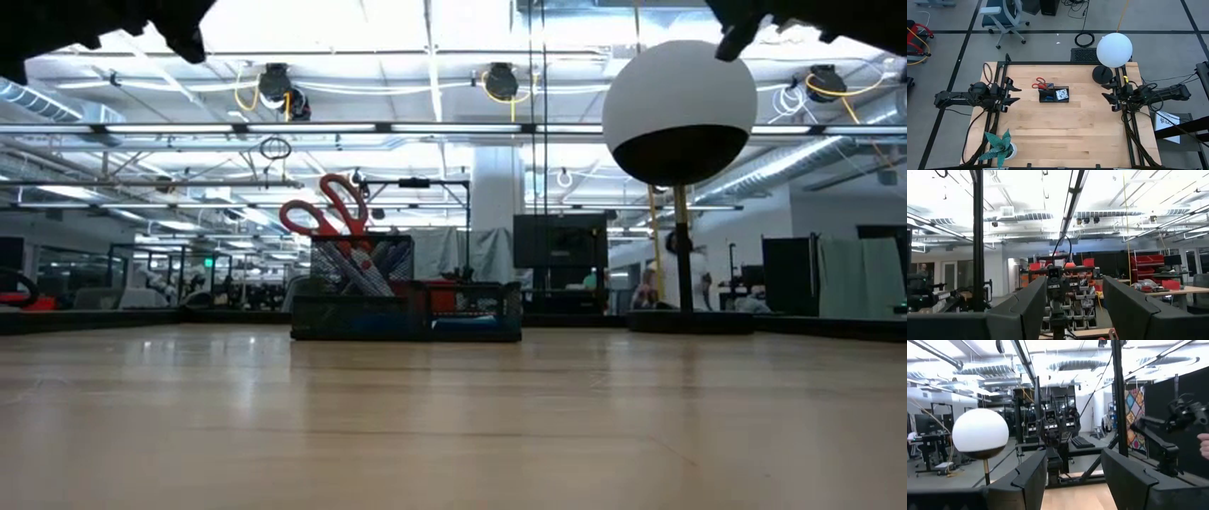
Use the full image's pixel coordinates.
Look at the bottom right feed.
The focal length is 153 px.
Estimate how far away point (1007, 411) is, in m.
5.388
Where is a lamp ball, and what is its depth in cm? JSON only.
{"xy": [980, 432], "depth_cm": 53.5}
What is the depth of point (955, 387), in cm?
493.1
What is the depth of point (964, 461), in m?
4.478
